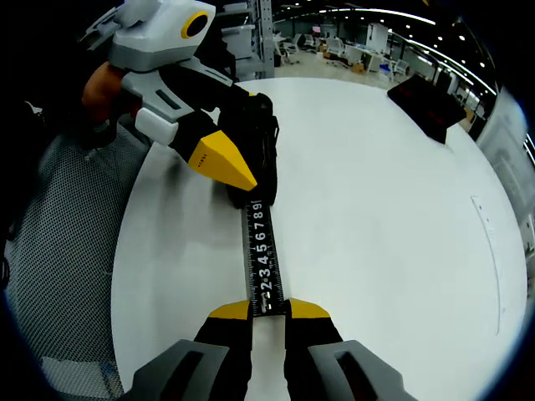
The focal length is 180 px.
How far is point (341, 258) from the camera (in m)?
0.132
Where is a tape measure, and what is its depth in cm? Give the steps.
Pixel: (262, 271)
Edge pixels: (245, 260), (277, 256)
Span in pixels = sqrt((277 - 245)^2 + (260 - 256)^2) = 32 px
Actual span ≈ 2.2 cm
Distance from the camera = focal length * actual span / span in pixels = 180 * 2.2 / 32 = 12.4 cm
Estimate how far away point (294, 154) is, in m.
0.191
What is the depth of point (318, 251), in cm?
13.7
